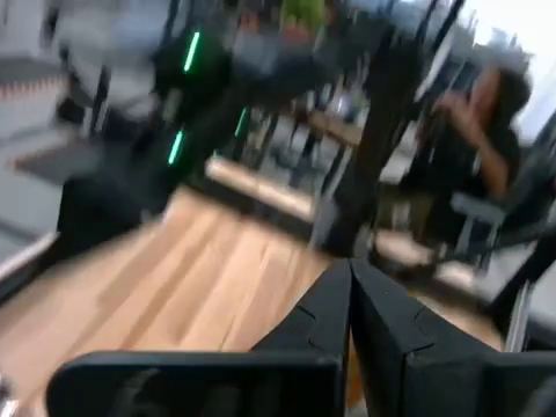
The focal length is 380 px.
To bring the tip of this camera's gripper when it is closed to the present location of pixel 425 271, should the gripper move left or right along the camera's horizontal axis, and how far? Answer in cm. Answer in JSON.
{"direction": "right", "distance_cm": 28.1}

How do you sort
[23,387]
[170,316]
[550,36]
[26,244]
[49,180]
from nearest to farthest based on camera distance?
[23,387] < [170,316] < [26,244] < [49,180] < [550,36]

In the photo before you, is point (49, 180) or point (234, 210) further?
point (49, 180)

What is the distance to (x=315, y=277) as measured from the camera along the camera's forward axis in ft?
2.213

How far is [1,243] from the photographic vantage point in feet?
5.404

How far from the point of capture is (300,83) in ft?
1.144

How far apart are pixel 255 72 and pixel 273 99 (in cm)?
3.2

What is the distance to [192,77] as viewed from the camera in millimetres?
287

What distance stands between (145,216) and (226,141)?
0.335 feet

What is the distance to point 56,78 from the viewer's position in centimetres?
332.1

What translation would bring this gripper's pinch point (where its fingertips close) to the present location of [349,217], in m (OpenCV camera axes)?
(0.116, -0.003, 0.605)

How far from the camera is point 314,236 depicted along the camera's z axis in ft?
2.492

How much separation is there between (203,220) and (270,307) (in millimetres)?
223

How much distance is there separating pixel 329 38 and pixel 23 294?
1.449 feet

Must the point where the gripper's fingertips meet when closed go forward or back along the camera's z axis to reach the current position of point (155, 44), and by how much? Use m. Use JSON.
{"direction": "forward", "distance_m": 0.161}

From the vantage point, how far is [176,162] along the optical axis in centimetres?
31.0

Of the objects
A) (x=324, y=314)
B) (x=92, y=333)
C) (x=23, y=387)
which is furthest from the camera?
(x=92, y=333)

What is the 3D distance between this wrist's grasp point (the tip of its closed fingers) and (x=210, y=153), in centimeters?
24.4

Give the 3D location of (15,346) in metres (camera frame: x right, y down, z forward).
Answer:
(-0.261, 0.139, 0.401)

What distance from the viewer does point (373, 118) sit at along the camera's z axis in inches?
22.36

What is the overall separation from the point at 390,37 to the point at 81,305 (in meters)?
0.485

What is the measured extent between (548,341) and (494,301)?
15.3 cm

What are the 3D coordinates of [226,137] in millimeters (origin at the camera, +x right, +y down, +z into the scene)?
(-44, -62, 333)

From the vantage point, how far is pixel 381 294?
0.079 metres

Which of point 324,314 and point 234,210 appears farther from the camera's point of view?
point 234,210

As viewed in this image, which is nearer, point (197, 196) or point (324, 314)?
point (324, 314)

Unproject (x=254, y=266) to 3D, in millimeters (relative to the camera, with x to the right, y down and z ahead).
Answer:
(-38, 99, 640)
